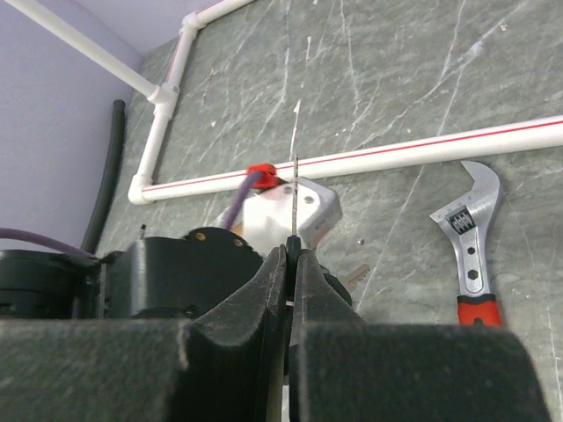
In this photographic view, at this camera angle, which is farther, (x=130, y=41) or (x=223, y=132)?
(x=130, y=41)

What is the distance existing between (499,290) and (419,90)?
0.23 metres

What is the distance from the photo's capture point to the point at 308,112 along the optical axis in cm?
51.3

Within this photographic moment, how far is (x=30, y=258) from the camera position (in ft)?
0.69

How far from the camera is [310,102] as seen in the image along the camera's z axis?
1.695 feet

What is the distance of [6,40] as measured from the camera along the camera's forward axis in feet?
2.42

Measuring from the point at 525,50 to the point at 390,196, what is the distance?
0.19 metres

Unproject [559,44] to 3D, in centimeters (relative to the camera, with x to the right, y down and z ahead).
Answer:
(25.9, -15.6, 33.4)

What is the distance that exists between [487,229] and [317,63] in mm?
338

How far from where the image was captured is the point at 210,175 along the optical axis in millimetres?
600

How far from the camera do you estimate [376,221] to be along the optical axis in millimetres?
393

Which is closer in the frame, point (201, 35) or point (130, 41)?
point (201, 35)

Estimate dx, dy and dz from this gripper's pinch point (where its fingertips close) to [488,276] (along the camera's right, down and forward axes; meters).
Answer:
(0.166, 0.036, 0.153)

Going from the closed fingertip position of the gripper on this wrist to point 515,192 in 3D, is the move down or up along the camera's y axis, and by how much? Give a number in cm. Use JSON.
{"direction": "up", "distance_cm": 3.4}

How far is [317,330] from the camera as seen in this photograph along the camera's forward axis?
0.03 meters

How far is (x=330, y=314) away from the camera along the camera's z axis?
0.08 meters

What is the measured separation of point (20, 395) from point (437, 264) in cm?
35.0

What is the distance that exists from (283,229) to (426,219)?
6.98 inches

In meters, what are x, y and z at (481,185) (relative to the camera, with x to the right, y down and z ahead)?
(0.176, -0.022, 0.322)

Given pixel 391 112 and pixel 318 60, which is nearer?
pixel 391 112

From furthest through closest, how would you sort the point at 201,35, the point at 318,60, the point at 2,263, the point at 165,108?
the point at 201,35 → the point at 165,108 → the point at 318,60 → the point at 2,263

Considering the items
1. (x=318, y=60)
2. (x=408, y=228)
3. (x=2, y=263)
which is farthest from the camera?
(x=318, y=60)

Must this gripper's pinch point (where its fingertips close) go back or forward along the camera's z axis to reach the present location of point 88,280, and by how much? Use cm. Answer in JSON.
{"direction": "forward", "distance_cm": 6.9}

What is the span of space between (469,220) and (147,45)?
2.835 feet

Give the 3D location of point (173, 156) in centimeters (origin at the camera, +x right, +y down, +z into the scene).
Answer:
(-18.8, -9.5, 68.6)

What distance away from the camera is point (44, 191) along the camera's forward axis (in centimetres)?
76.9

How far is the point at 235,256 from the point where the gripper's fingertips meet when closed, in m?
0.05
